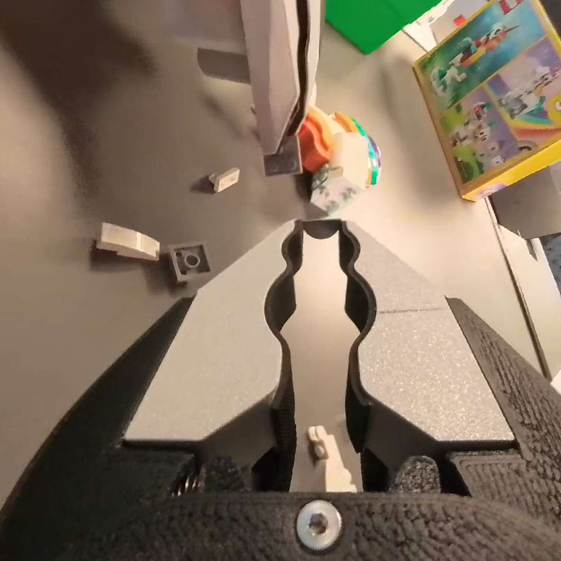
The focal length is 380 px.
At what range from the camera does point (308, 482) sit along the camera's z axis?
0.576ft

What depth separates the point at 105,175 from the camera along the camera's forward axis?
0.17 metres

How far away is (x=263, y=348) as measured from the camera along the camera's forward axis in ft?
0.27

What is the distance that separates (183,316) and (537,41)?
454mm

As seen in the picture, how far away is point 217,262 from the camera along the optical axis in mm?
186

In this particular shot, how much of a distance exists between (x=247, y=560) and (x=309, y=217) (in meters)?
0.20

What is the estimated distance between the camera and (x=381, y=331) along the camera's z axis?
0.08 metres

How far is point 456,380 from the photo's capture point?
2.84 inches

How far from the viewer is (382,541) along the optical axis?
4.9 centimetres

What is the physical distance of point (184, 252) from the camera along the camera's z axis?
172 millimetres

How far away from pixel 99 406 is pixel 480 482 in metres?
0.07

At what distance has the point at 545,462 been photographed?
58mm

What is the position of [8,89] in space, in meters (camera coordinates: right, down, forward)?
(-0.103, -0.074, 0.156)

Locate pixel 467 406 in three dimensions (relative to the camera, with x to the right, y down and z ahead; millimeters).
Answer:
(34, 23, 67)

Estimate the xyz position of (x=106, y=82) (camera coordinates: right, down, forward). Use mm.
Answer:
(-79, -93, 184)
